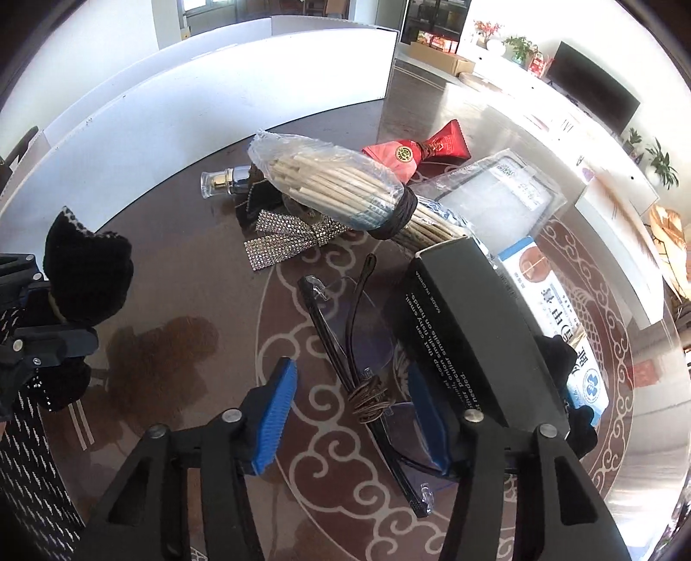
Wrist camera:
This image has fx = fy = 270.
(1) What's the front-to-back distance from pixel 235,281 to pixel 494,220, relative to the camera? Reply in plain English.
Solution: By about 2.5 centimetres.
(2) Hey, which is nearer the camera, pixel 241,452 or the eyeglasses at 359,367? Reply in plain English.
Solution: Pixel 241,452 is nearer.
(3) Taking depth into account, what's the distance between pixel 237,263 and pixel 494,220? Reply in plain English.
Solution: That's roughly 18.9 centimetres.
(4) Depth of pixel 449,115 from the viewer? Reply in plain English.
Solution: Roughly 27.6 centimetres from the viewpoint.
